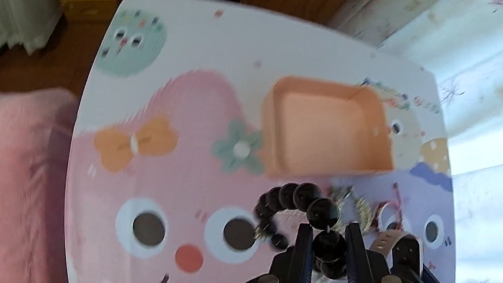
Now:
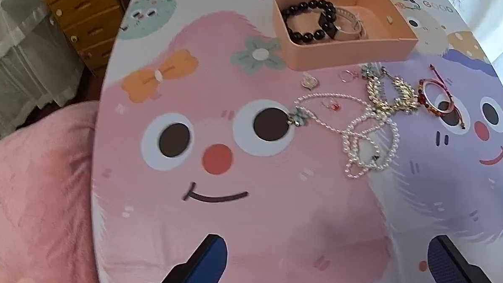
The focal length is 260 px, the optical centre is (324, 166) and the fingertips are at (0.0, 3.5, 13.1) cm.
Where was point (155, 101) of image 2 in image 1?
[129, 177]
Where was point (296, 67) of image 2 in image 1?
[272, 175]
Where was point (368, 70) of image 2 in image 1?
[337, 192]
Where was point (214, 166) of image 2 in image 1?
[186, 265]
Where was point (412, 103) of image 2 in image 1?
[365, 227]
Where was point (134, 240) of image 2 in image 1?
out of view
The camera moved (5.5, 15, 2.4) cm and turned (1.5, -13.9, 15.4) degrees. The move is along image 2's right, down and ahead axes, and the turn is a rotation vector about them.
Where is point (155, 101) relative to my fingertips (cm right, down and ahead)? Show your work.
In image 1: (129, 177)
Lens distortion: too large to triangulate
Depth by eye ~ 26.0 cm
Right of the camera ~ -20.6 cm
Down from the camera ~ -8.0 cm
From the fingertips = (right, down, depth) - fingertips = (-20.6, -8.0, 26.0) - (0.0, 3.5, 13.1) = (-20.6, -11.5, 12.9) cm
If I closed now, would that point be between the fingertips? no
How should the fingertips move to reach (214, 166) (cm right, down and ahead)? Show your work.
In image 1: (186, 265)
Lens distortion: too large to triangulate
Depth by eye ~ 25.2 cm
Right of the camera ~ -11.4 cm
Down from the camera ~ 0.0 cm
From the fingertips = (right, down, depth) - fingertips = (-11.4, 0.0, 25.2) - (0.0, 3.5, 13.1) = (-11.4, -3.5, 12.1) cm
If I closed now, would that point be between the fingertips? no
